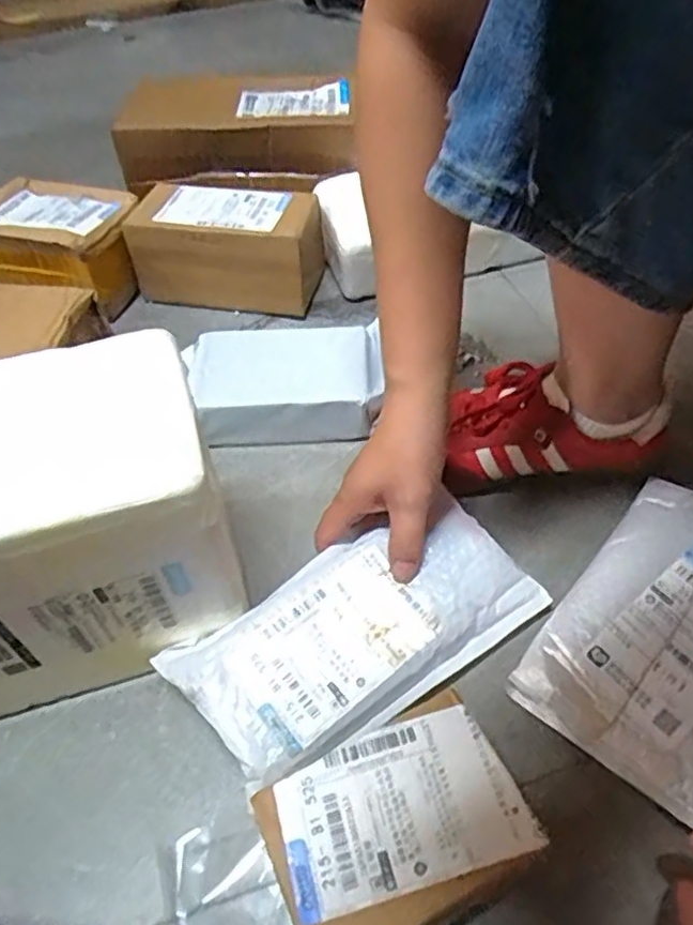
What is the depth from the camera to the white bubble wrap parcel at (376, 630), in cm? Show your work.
Opposite edges: (210, 726), (501, 546)
True size across the line of sight ≈ 23.3 cm
Apparent size = √((501 - 210)² + (726 - 546)²) = 342 px
Focal length ≈ 670 px
Depth = focal length · true size / apparent size = 670 · 23.3 / 342 = 45.6 cm
